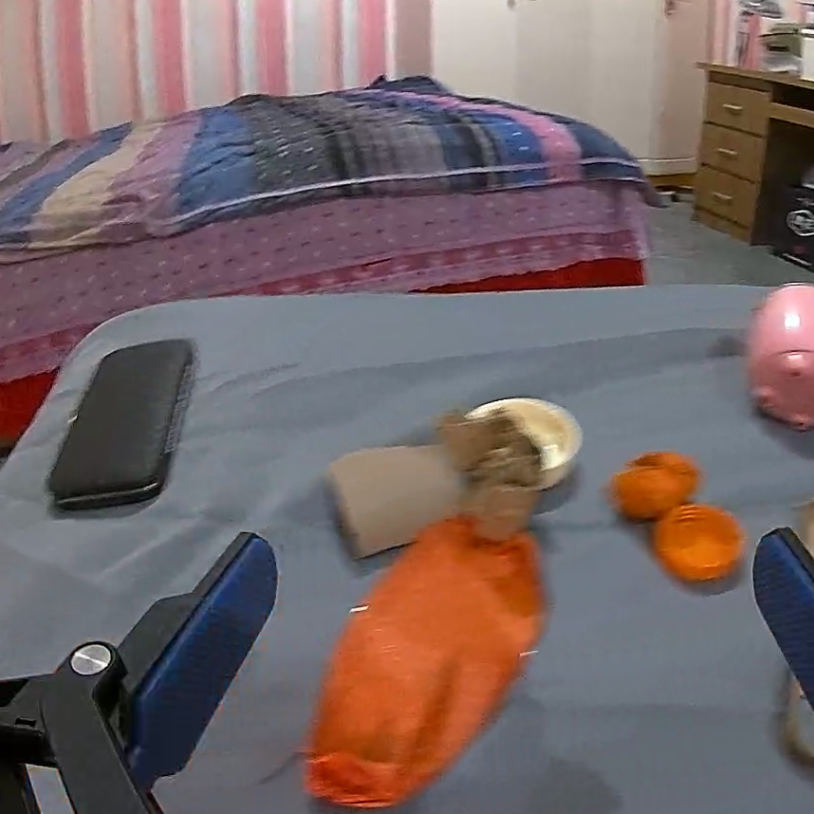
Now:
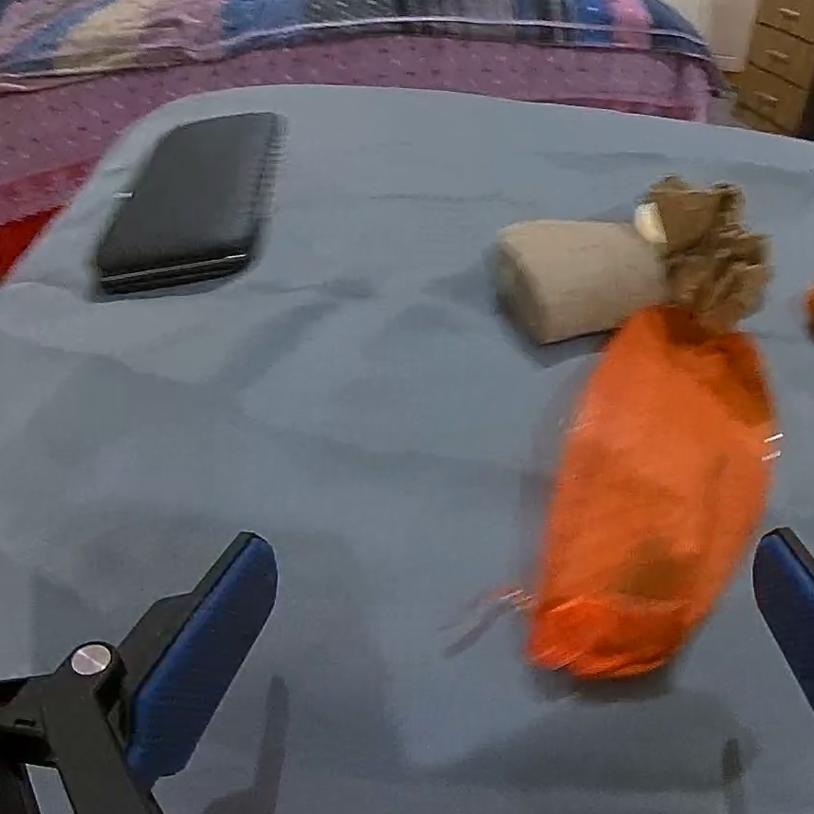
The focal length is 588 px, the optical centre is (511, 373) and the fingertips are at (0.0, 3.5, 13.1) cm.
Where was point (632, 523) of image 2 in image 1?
[375, 705]
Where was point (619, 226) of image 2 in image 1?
[428, 449]
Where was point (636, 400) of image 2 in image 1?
[402, 608]
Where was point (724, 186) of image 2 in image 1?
[500, 411]
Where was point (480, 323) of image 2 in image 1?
[318, 540]
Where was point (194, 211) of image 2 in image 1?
[119, 445]
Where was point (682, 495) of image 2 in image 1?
[415, 686]
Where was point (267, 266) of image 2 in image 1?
[172, 492]
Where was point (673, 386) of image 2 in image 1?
[444, 591]
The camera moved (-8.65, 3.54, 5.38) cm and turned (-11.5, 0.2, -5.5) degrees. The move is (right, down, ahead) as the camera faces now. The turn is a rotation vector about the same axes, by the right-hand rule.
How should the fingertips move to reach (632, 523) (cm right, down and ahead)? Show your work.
Same point in image 1: (375, 705)
Lens distortion: too large to triangulate
Estimated depth ≈ 13.9 cm
Right of the camera ≈ 3.0 cm
Down from the camera ≈ 3.7 cm
From the fingertips = (right, down, depth) − fingertips = (3.0, 3.7, 13.9) − (0.0, 3.5, 13.1) = (3.0, 0.2, 0.8) cm
Between the fingers? maybe
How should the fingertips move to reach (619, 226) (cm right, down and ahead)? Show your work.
Same point in image 1: (428, 449)
Lens distortion: small
Corrected for the turn = (428, 449) rotated by (11.5, -0.2, 5.5) degrees = (425, 322)
Parallax in x = 425 − 619 = -194 px
Pixels from centre = 425 − 511 = -86 px
Depth = (focal length × move right − pixels from centre × move ahead) / parallax = (588 × (-8.65) − (-86) × 5.38) / (-194) = (-5086.2 − (-462.68)) / (-194) = -4623.52 / (-194) = 23.8 cm
Right of the camera ≈ 4.6 cm
Down from the camera ≈ -6.2 cm
From the fingertips = (right, down, depth) − fingertips = (4.6, -6.2, 23.8) − (0.0, 3.5, 13.1) = (4.6, -9.7, 10.7) cm
Between the fingers? no
